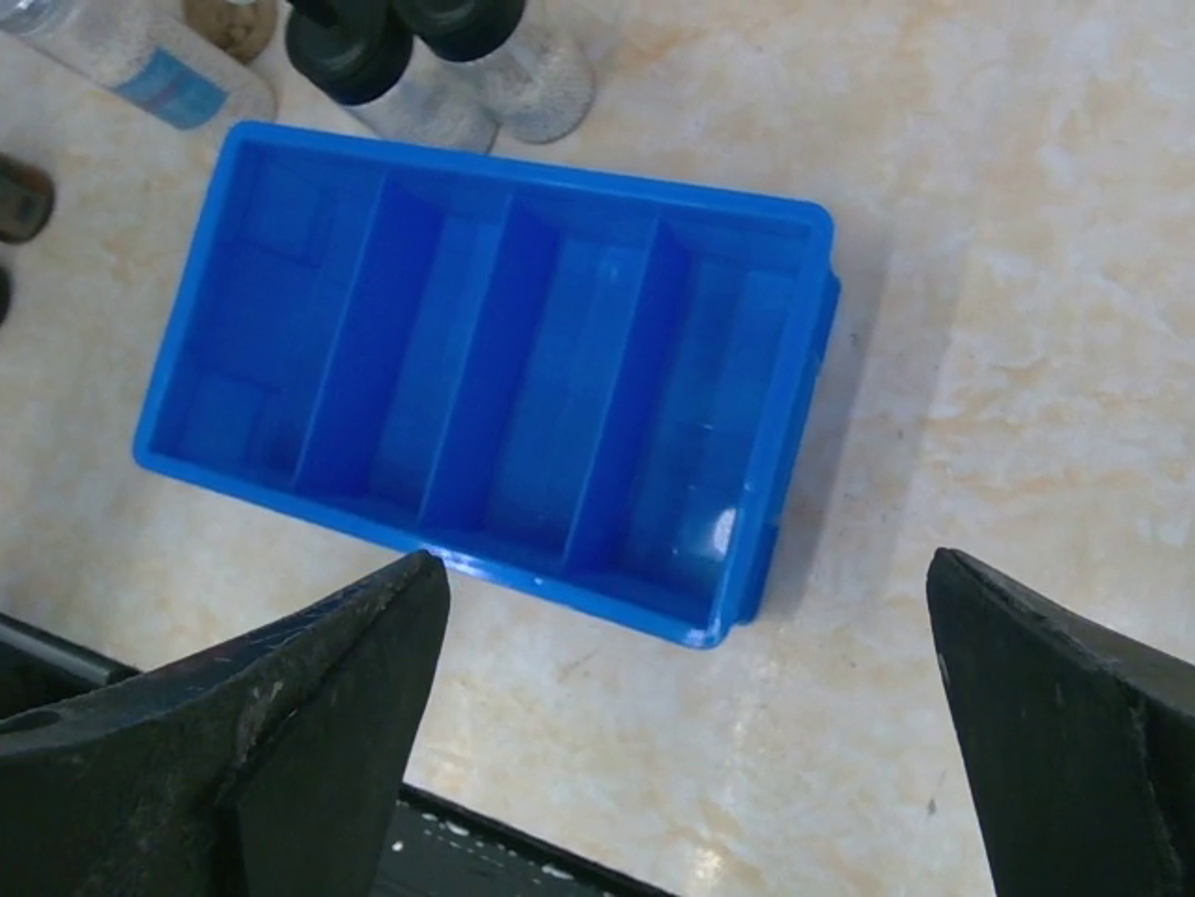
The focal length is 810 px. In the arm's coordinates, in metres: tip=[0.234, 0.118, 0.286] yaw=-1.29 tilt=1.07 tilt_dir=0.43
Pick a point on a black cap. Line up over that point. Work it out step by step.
Black cap: pixel (348, 38)
Where the gripper would land: (833, 589)
Error right in the picture ≈ -0.221 m
Error up in the picture ≈ 0.267 m
Picture right, in the arm's axes = (cos(yaw), sin(yaw)) = (cos(-1.29), sin(-1.29)) = (0.277, -0.961)
Picture up, in the arm's axes = (-sin(yaw), cos(yaw)) = (0.961, 0.277)
Move = error right · picture right + error up · picture up = -0.221 · (0.277, -0.961) + 0.267 · (0.961, 0.277) = (0.195, 0.286) m
New position = tip + move = (0.234, 0.118) + (0.195, 0.286) = (0.429, 0.404) m
Distance to move = √(0.195² + 0.286²) = 0.346 m
Lined up before the move (within 0.02 m)? 0.346 ≥ 0.02, so no
